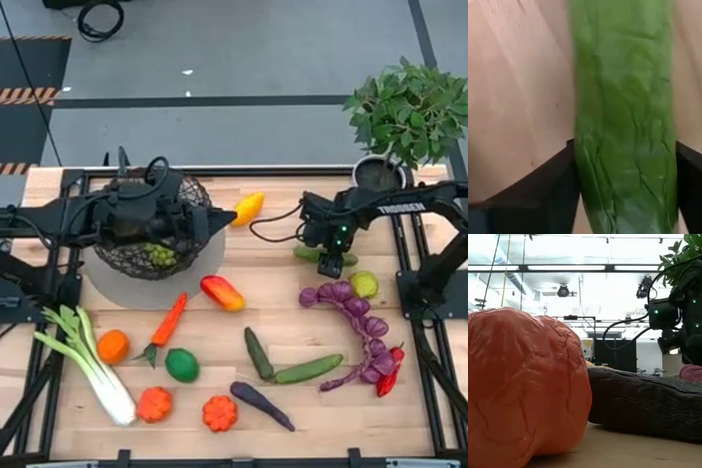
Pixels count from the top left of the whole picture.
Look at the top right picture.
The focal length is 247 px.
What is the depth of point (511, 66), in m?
0.107
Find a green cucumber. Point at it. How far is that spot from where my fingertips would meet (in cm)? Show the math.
Where the fingertips would meet: at (628, 150), depth ≈ 10.9 cm
Green cucumber: at (624, 114), depth ≈ 7.8 cm
Ahead = object depth - fingertip depth = 7.8 - 10.9 = -3.1 cm
Right of the fingertips ≈ -0.4 cm
Down from the fingertips ≈ -1.7 cm
Straight-line distance = sqrt(ahead^2 + right^2 + down^2) = sqrt((-3.1)^2 + (-0.4)^2 + (-1.7)^2) = 3.6 cm
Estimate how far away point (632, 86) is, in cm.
7.6
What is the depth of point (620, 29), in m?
0.075
